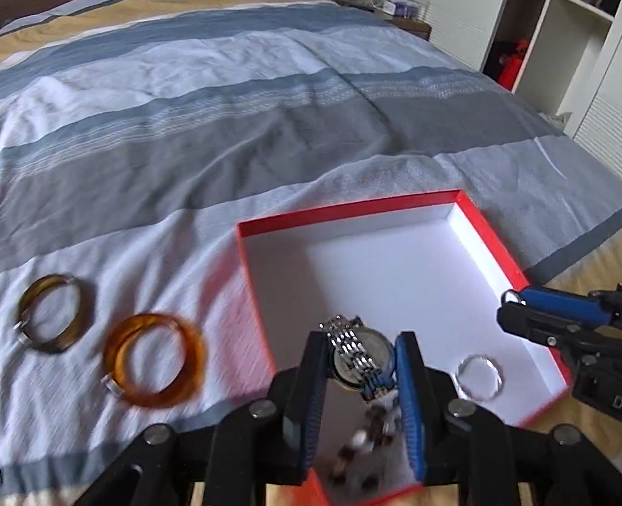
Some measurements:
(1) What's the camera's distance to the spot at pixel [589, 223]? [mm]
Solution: 344
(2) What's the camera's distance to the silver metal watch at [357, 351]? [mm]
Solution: 118
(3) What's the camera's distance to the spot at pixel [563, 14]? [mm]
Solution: 948
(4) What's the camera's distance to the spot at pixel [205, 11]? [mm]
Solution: 882
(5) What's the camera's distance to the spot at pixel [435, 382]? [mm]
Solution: 85
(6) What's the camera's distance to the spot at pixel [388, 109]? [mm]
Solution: 472
